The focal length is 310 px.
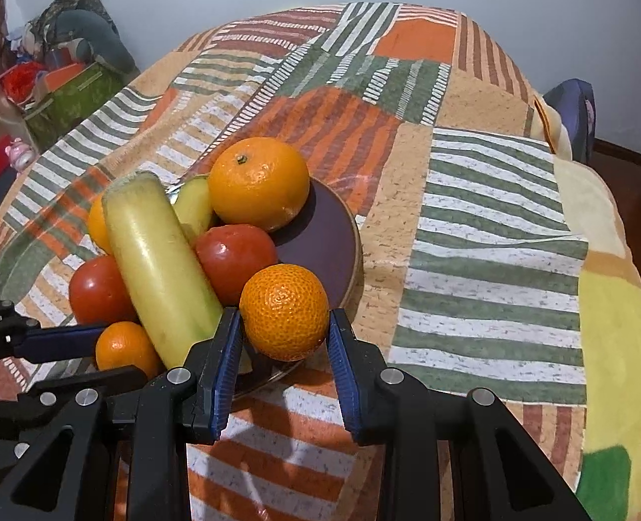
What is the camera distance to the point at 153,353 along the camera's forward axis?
12.4 centimetres

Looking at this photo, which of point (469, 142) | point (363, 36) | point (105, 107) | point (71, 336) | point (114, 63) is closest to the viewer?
point (71, 336)

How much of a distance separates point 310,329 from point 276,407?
0.058 meters

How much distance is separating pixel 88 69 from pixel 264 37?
1.281 metres

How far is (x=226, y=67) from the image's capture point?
386 mm

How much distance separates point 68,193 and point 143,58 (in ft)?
4.654

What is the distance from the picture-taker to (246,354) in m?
0.125

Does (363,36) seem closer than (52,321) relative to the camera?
No

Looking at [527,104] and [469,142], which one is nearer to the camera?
[469,142]

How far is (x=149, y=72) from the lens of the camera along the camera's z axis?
1.292ft

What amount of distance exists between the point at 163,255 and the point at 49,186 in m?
0.334

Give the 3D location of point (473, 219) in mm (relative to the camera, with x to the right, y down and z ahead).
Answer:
(106, -26, 193)

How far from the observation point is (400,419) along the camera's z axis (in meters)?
0.065

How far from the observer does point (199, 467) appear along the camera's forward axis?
0.383ft

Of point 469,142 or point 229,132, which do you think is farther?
point 229,132

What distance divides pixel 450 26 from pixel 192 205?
1.738ft

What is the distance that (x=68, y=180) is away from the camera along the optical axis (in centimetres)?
28.9

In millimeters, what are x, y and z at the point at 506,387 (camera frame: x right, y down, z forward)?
(98, 66, 129)

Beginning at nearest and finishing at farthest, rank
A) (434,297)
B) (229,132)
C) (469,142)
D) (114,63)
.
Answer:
1. (434,297)
2. (469,142)
3. (229,132)
4. (114,63)

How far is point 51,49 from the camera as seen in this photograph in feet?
2.600

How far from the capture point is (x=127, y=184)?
0.130 metres

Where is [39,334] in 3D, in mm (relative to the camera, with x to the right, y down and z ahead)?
(-130, 38, 97)

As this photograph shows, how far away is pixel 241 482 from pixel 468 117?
0.392 m
